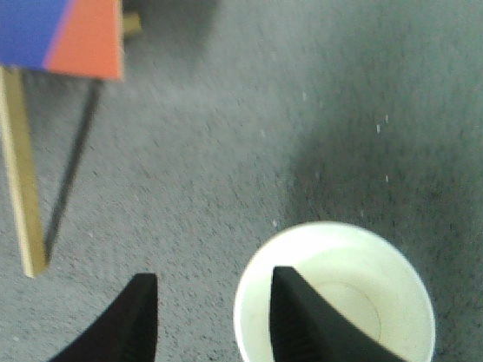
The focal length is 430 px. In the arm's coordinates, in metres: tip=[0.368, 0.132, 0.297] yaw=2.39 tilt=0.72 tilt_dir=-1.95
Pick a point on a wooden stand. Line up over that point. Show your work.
Wooden stand: pixel (17, 174)
Spot straight below the gripper: (266, 306)
Error right in the picture ≈ -0.200 m
Error up in the picture ≈ 0.101 m
Picture right, in the arm's axes = (cos(yaw), sin(yaw)) = (cos(2.39), sin(2.39)) = (-0.731, 0.683)
Picture up, in the arm's axes = (-sin(yaw), cos(yaw)) = (-0.683, -0.731)
Move = error right · picture right + error up · picture up = -0.200 · (-0.731, 0.683) + 0.101 · (-0.683, -0.731) = (0.077, -0.210) m
New position = tip + move = (0.368, 0.132) + (0.077, -0.210) = (0.445, -0.078) m
Distance to move = √(0.077² + (-0.210)²) = 0.224 m
Lined up already (within 0.02 m)? 0.224 ≥ 0.02, so no
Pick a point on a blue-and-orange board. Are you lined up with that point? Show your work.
Blue-and-orange board: pixel (31, 36)
Spot straight below the gripper: (266, 306)
Error right in the picture ≈ -0.142 m
Error up in the picture ≈ 0.165 m
Picture right, in the arm's axes = (cos(yaw), sin(yaw)) = (cos(2.39), sin(2.39)) = (-0.731, 0.683)
Picture up, in the arm's axes = (-sin(yaw), cos(yaw)) = (-0.683, -0.731)
Move = error right · picture right + error up · picture up = -0.142 · (-0.731, 0.683) + 0.165 · (-0.683, -0.731) = (-0.009, -0.218) m
New position = tip + move = (0.368, 0.132) + (-0.009, -0.218) = (0.359, -0.086) m
Distance to move = √((-0.009)² + (-0.218)²) = 0.218 m
Lined up (within 0.02 m)? 0.218 ≥ 0.02, so no
